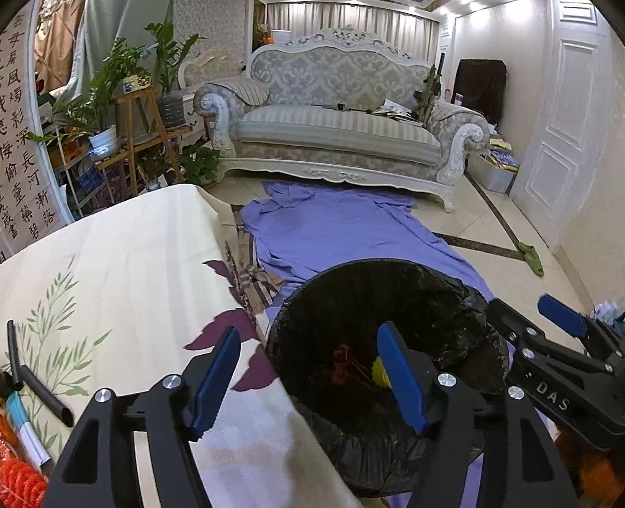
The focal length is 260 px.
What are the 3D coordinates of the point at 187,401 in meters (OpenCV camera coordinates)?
(-0.038, 0.045, 0.063)

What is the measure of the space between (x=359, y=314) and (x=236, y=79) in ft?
6.122

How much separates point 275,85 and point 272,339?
208.8cm

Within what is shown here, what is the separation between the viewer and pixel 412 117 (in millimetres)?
1514

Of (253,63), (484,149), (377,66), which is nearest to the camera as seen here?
(484,149)

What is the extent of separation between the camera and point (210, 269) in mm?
200

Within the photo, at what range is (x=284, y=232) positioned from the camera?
1241mm

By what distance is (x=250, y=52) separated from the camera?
3.397 m

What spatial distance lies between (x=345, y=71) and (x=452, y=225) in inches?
54.92

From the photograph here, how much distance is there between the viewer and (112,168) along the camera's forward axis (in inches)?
45.17

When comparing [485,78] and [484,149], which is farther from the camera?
[485,78]

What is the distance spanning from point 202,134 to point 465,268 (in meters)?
2.712

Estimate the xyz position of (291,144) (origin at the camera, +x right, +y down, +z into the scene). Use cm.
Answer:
(-12.4, -66.2, 145.4)

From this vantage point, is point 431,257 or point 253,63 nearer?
point 431,257

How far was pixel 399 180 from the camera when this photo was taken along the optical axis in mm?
1496

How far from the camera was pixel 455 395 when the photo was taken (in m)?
0.062

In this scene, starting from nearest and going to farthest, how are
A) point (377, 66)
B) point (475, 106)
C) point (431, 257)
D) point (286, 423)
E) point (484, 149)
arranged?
point (286, 423) → point (431, 257) → point (484, 149) → point (377, 66) → point (475, 106)

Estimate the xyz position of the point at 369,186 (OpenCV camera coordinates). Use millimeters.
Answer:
(370, -446, 1617)

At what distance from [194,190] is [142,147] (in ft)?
3.477

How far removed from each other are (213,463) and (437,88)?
7.103 feet

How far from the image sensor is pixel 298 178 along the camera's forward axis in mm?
1667

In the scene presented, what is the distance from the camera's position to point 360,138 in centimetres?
134.9

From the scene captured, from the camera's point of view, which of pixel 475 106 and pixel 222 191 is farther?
pixel 475 106
